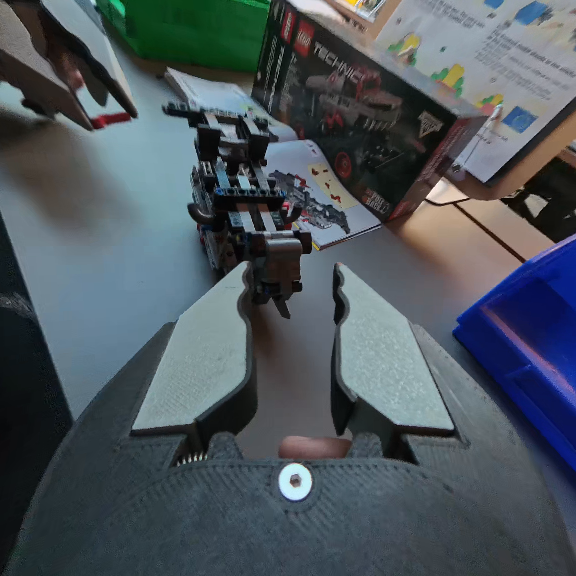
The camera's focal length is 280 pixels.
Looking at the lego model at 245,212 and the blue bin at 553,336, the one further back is the blue bin.
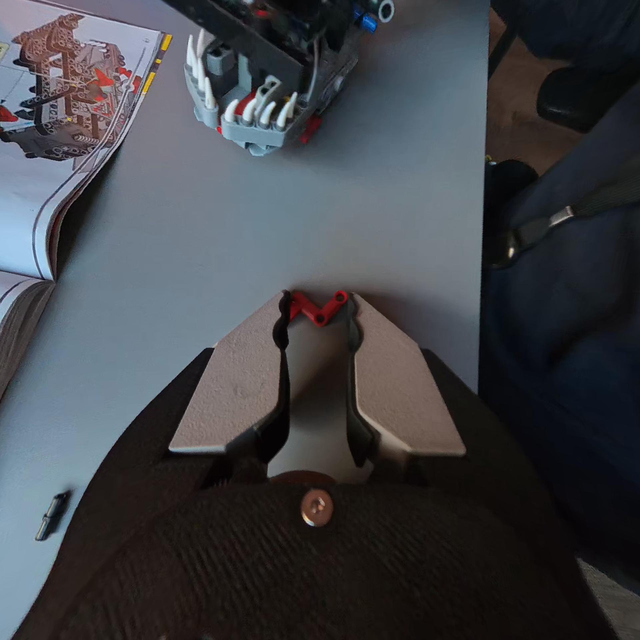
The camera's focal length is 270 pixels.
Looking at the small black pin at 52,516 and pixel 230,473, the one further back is the small black pin at 52,516.
